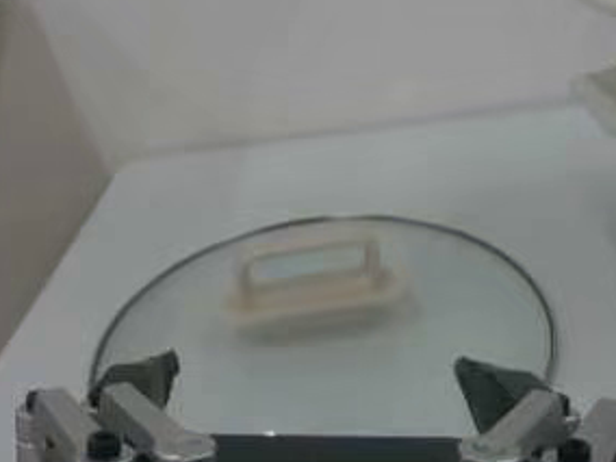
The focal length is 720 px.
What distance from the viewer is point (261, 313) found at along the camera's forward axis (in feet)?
1.367

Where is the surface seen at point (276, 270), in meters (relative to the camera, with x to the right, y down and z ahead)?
(-0.019, 0.023, 0.433)

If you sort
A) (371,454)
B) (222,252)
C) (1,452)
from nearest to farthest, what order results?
(371,454), (1,452), (222,252)

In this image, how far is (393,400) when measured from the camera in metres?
0.393

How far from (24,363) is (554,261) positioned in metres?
0.357

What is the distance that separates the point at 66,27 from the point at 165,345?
391 mm

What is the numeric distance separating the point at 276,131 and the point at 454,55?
19.6cm

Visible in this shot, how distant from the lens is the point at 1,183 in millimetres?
774

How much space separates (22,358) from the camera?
47.0 centimetres

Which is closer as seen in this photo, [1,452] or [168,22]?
[1,452]

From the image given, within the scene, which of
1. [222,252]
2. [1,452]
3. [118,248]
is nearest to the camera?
[1,452]

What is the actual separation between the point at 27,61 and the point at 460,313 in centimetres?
51.3

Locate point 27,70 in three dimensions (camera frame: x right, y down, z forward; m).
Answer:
(-0.288, -0.164, 0.714)

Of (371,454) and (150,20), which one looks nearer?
(371,454)

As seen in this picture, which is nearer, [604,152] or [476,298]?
[476,298]

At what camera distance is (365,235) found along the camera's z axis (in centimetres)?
42.7

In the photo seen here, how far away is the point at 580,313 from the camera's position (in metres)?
0.433

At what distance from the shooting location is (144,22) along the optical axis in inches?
27.22

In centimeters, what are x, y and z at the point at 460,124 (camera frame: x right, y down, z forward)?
(15.2, -10.7, 71.1)

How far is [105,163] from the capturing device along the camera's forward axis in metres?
0.764

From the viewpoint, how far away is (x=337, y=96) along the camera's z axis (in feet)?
2.379

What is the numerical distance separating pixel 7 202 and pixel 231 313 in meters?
0.473

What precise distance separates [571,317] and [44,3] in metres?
0.559
